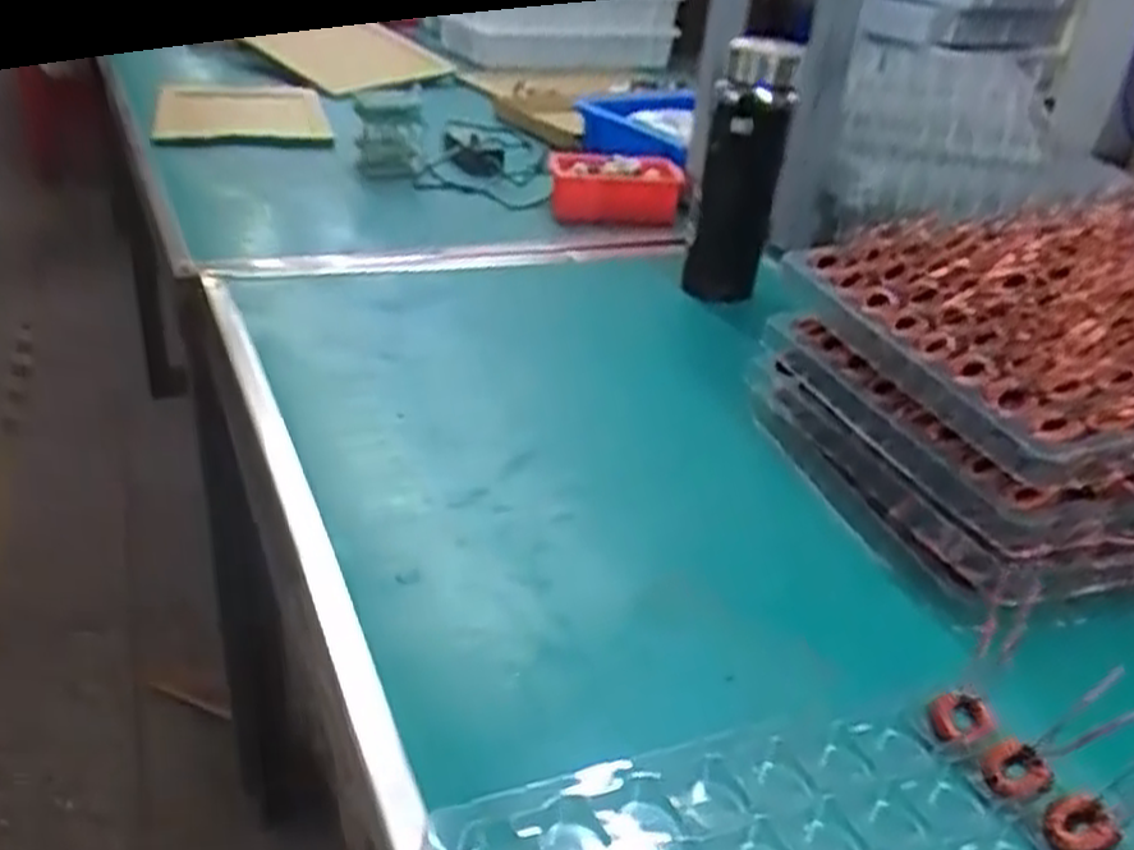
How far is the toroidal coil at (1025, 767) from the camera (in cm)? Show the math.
Endpoints: (980, 770), (1051, 770)
True size ~ 3.1 cm
Size in pixels = 1051 - 980 = 71 px
Focal length ~ 990 px
Distance from the camera = focal length * true size / size in pixels = 990 * 3.1 / 71 = 43.2 cm
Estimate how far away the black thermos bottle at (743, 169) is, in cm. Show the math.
Endpoints: (766, 36), (719, 303)
True size ~ 26.7 cm
Size in pixels = sqrt((766 - 719)**2 + (303 - 36)**2) = 271 px
Distance from the camera = focal length * true size / size in pixels = 990 * 26.7 / 271 = 97.5 cm
